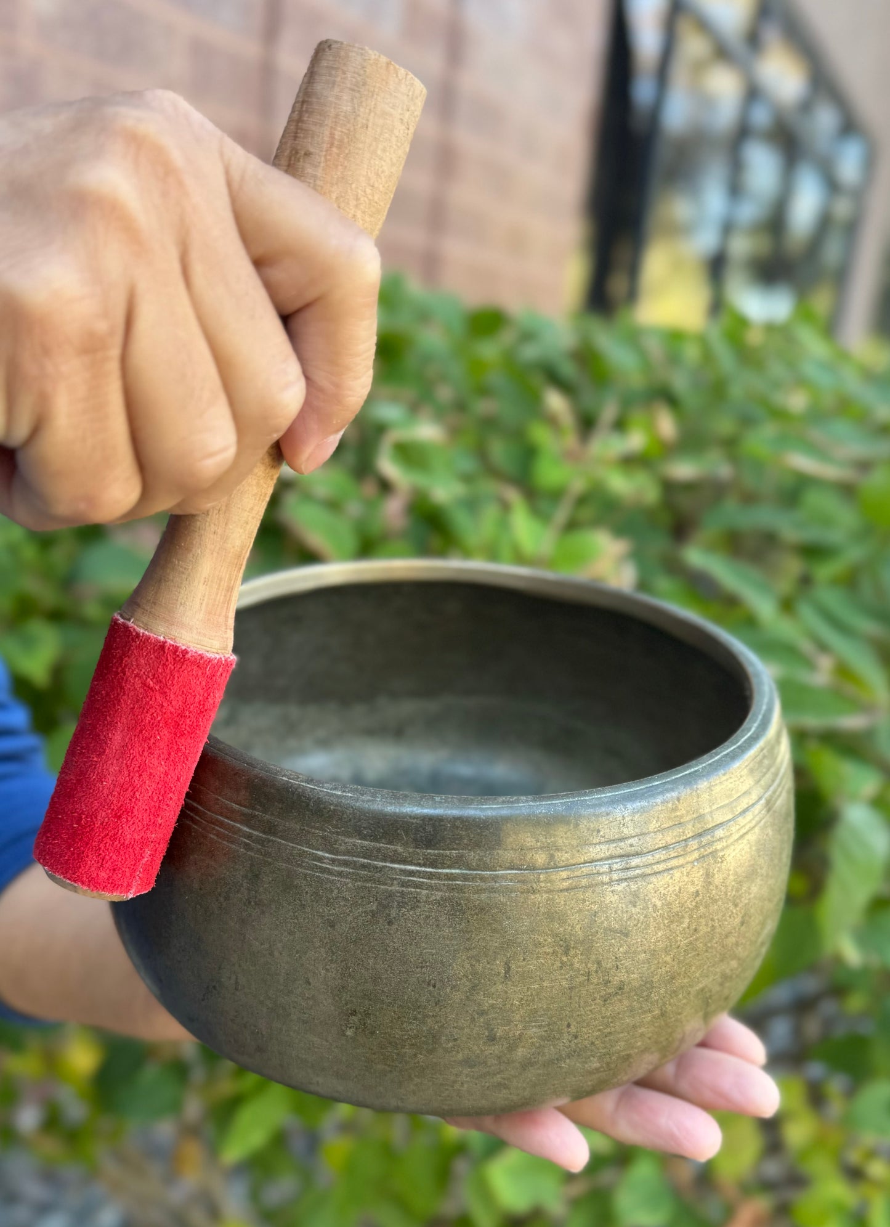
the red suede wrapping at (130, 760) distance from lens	34cm
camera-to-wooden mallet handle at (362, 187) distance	34cm
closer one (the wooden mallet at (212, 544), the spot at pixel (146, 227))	The spot at pixel (146, 227)
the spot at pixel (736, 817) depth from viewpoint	35cm
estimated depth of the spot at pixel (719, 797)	35cm
